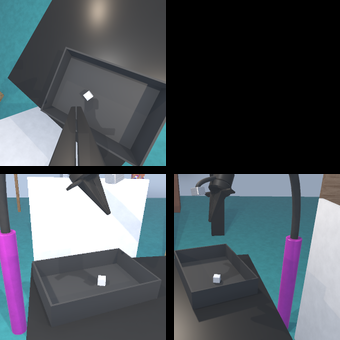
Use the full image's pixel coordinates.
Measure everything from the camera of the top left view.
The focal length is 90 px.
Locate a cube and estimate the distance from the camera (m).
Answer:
[88,95], 0.287 m

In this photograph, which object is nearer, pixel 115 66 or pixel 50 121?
pixel 115 66

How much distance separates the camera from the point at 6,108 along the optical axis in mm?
1121

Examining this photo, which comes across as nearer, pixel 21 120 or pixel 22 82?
pixel 22 82

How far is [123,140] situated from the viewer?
288 millimetres

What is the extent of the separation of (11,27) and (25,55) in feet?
4.115

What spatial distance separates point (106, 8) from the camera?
12.23 inches

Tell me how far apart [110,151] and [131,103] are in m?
0.151

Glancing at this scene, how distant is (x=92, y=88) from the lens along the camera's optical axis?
0.309 meters

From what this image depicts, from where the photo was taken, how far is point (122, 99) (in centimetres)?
29.1

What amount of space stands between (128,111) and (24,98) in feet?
3.945

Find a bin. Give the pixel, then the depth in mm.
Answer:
[114,104], 295 mm

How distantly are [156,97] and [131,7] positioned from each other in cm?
29.9

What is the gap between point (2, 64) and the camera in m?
1.150

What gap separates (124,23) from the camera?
0.981 ft

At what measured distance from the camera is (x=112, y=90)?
0.297m

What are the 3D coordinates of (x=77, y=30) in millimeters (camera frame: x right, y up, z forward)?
(-21, 201, 327)

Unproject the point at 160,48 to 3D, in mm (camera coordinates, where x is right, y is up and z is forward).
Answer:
(234, 104, 280)
